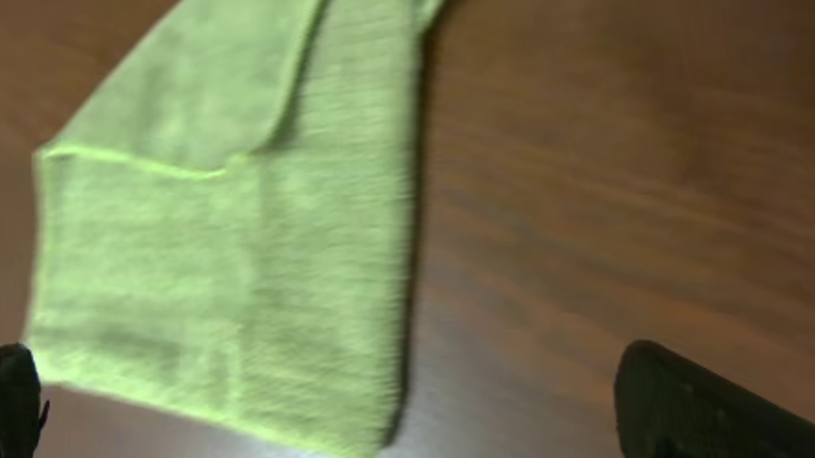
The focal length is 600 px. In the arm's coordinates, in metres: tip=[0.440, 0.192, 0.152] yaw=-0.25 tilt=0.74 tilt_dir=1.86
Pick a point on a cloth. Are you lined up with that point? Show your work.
Cloth: pixel (225, 170)
Going straight down, the gripper lands at: (493, 326)
Error right in the picture ≈ -0.122 m
Error up in the picture ≈ 0.070 m
Picture right, in the arm's axes = (cos(yaw), sin(yaw)) = (cos(-0.25), sin(-0.25)) = (0.969, -0.247)
Picture up, in the arm's axes = (-sin(yaw), cos(yaw)) = (0.247, 0.969)
Move = error right × picture right + error up × picture up = -0.122 × (0.969, -0.247) + 0.070 × (0.247, 0.969) = (-0.101, 0.098) m
Target = tip + move = (0.440, 0.192) + (-0.101, 0.098) = (0.339, 0.290) m
Length of the move = √((-0.101)² + 0.098²) = 0.141 m
Lined up (within 0.02 m)? 0.141 ≥ 0.02, so no
